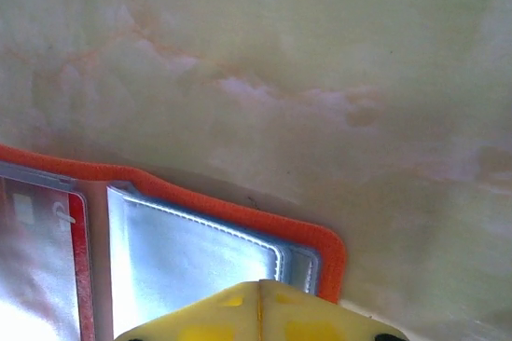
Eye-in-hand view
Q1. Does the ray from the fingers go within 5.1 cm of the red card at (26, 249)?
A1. No

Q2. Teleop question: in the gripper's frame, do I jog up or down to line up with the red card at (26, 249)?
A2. down

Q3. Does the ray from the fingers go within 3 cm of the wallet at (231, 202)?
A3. Yes

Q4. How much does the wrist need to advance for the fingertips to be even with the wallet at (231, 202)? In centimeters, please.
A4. 2.2

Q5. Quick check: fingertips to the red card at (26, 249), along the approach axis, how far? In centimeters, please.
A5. 4.4

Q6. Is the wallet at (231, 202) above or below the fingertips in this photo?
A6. Above

